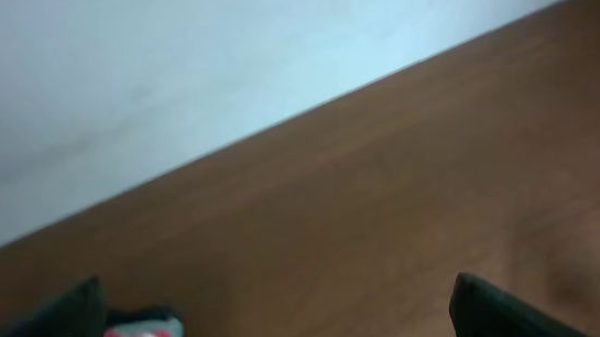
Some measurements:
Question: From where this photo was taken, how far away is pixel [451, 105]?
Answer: About 63.3 cm.

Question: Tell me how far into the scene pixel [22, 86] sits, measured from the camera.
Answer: The depth is 47.7 cm.

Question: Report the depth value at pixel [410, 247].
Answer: Approximately 47.0 cm.

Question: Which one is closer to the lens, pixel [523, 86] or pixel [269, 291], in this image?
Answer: Pixel [269, 291] is the nearer one.

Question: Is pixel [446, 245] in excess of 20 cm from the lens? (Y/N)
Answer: Y

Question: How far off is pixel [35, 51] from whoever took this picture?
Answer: 45.8 cm.

